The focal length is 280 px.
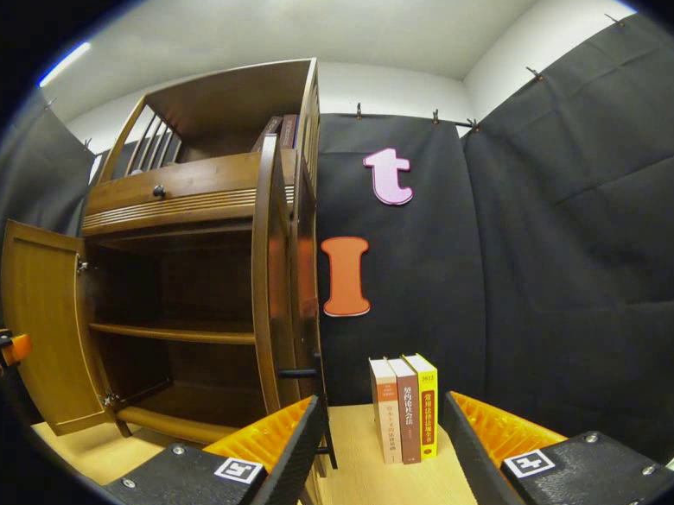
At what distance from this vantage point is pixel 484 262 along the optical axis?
3.272 ft

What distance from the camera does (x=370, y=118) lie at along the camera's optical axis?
47.38 inches

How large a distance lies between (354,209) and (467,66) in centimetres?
210.2

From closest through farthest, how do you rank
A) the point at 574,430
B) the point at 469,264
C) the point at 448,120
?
the point at 574,430
the point at 469,264
the point at 448,120

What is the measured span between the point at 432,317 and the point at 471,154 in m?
0.89

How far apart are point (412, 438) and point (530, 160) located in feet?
3.45

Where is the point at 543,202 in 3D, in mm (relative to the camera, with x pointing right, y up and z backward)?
(672, 204, -708)

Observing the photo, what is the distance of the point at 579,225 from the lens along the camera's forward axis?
1.839ft

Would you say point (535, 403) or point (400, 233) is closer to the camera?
point (535, 403)

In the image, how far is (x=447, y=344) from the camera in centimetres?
92.7

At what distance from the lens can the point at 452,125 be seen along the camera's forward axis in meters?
1.19

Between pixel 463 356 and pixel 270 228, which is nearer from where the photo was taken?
pixel 270 228

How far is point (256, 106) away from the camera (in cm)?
82.8

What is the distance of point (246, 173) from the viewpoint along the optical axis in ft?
1.63

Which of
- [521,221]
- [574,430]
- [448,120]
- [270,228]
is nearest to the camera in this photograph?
[270,228]

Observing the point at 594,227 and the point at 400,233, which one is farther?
the point at 400,233

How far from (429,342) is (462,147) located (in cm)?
107.6

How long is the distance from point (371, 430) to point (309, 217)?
28.03 inches

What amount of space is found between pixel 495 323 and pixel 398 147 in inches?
37.69

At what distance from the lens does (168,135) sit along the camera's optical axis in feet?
2.85

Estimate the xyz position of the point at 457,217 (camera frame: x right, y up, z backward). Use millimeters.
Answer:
(491, 168, -1046)

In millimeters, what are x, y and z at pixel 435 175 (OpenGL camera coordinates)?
(421, 389, -1105)

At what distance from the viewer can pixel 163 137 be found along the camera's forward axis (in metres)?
0.84
